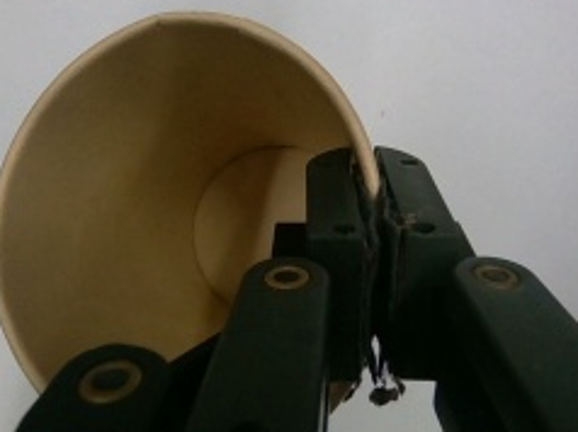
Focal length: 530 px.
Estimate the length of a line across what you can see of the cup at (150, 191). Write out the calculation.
Physical span ≈ 7.3 cm
Endpoints: (3, 327), (303, 51)
Apparent span = √((303 − 3)² + (327 − 51)²) = 408 px
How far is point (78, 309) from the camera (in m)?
0.11
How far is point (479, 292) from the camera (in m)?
0.07
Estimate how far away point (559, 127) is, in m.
0.21
